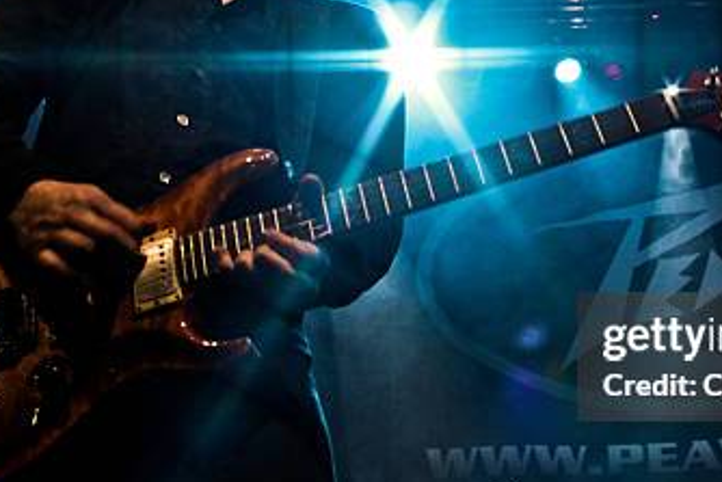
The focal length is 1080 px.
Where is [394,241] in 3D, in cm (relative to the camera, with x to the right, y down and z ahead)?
(7, 0, 217)

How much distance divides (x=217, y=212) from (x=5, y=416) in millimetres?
499

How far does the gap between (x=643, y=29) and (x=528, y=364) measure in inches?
103

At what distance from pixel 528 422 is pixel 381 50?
19.3ft

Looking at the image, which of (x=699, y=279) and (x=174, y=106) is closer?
(x=174, y=106)

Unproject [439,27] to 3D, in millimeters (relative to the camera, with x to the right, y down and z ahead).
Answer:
(585, -1590, 7952)

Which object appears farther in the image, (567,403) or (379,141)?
(567,403)

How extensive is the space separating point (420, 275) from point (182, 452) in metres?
6.31

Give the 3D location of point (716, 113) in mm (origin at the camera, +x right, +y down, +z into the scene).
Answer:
(738, -265, 2182)

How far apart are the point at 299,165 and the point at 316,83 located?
17 centimetres

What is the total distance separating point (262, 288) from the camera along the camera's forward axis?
6.30 feet

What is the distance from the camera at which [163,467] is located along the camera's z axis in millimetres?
1837

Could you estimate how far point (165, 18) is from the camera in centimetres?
224

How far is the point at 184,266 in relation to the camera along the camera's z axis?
194 cm

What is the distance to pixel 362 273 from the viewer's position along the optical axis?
7.05 feet

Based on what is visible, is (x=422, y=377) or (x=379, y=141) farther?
(x=422, y=377)

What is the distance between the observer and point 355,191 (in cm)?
212

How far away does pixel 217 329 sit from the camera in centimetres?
197

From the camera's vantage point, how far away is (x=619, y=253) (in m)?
7.84

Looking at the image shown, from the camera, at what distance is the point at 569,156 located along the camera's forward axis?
6.99ft

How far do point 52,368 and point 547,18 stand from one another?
6478 millimetres
